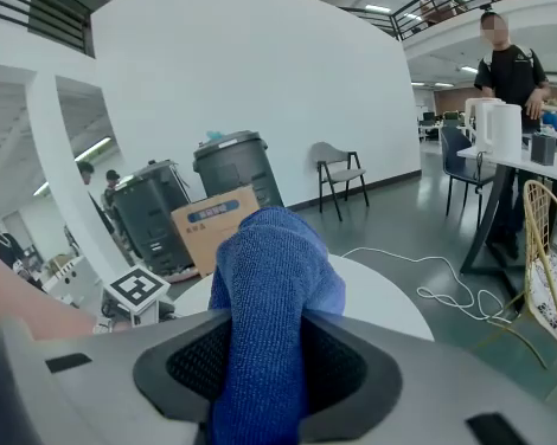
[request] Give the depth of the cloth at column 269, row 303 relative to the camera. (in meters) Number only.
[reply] 0.08
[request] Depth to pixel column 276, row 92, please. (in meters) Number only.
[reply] 1.70
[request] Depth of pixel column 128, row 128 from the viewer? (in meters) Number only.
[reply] 1.52
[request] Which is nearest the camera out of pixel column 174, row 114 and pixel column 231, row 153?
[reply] pixel column 231, row 153
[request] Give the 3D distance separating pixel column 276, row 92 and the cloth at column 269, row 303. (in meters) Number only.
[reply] 2.18
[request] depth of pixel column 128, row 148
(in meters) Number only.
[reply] 1.61
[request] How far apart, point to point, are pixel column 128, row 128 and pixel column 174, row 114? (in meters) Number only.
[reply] 0.60
